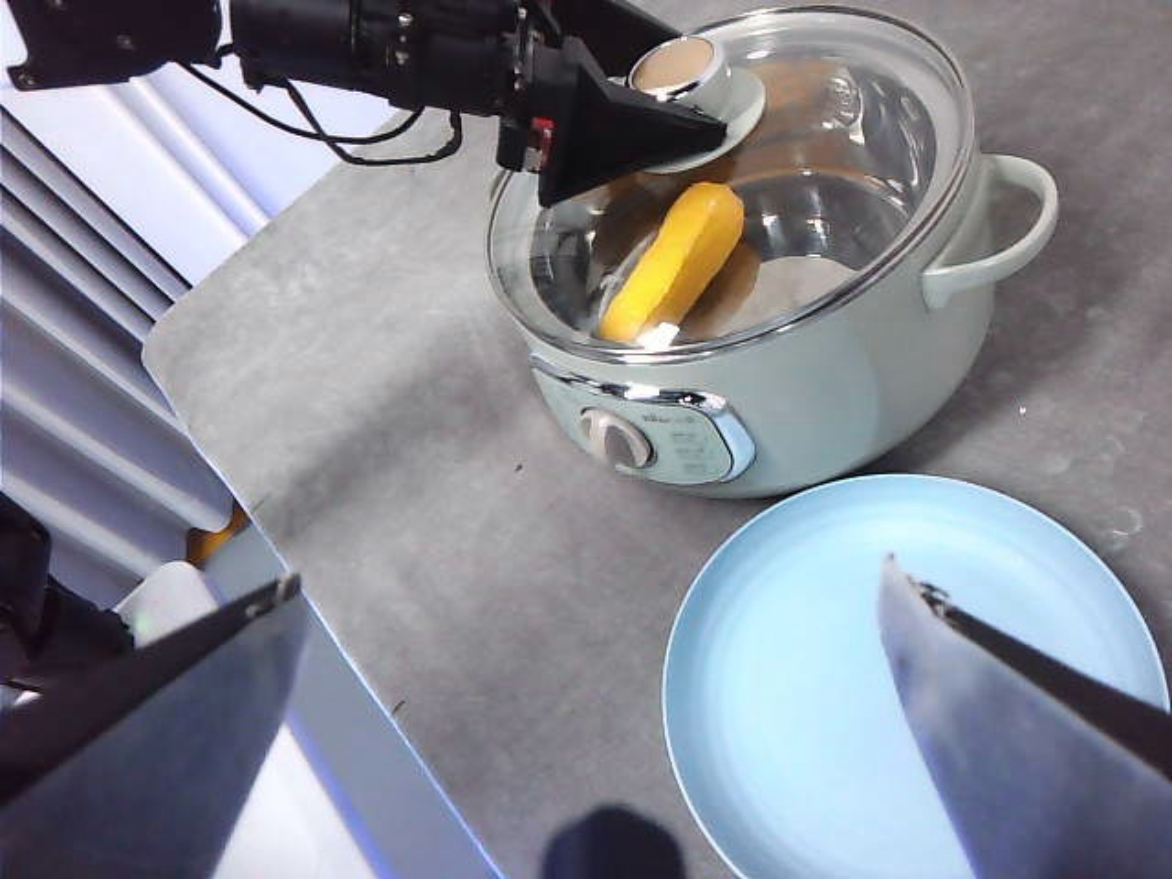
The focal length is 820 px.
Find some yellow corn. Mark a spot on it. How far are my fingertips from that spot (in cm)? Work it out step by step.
Where the fingertips would meet: pixel (600, 596), depth ≈ 13.4 cm
Yellow corn: pixel (672, 262), depth ≈ 46.0 cm
Ahead = object depth - fingertip depth = 46.0 - 13.4 = 32.6 cm
Right of the fingertips ≈ 4.0 cm
Down from the fingertips ≈ -12.3 cm
Distance = sqrt(ahead^2 + right^2 + down^2) = sqrt(32.6^2 + 4.0^2 + (-12.3)^2) = 35.1 cm
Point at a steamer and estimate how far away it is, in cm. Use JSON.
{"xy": [824, 405], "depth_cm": 36.7}
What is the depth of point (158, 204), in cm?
135.2
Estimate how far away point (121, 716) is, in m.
0.071
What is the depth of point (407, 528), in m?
0.535
